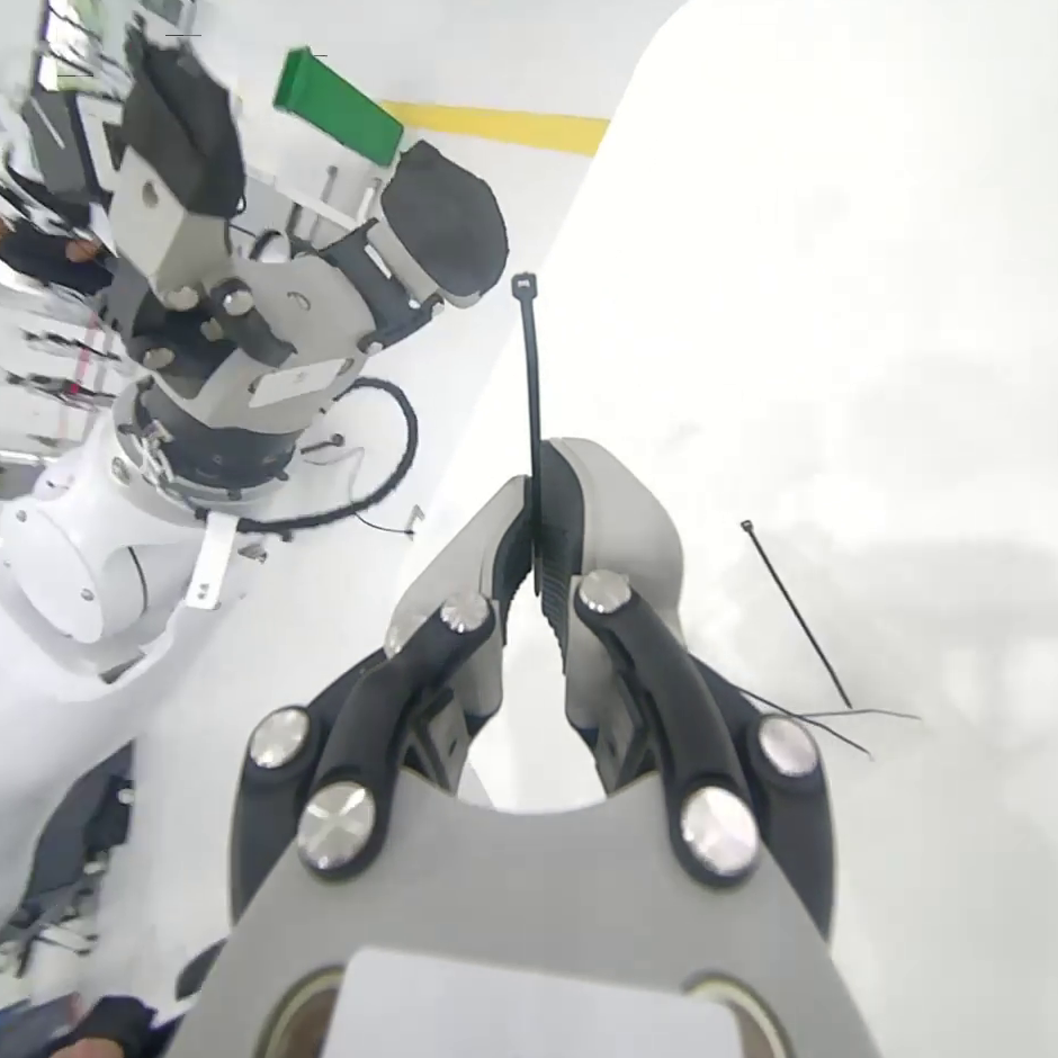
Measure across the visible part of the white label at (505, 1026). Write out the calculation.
True size ≈ 3.5 cm
Edges: (331, 1026), (736, 1026)
Apparent size = 736 − 331 = 405 px
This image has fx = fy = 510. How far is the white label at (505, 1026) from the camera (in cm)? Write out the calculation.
Distance from the camera = focal length × true size ÷ apparent size = 510 × 3.5 ÷ 405 = 4.4 cm
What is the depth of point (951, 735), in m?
0.205
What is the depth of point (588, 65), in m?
1.478
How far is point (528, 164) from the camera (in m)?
1.595
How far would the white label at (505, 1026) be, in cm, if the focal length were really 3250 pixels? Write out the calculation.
Distance from the camera = focal length × true size ÷ apparent size = 3250 × 3.5 ÷ 405 = 28.1 cm
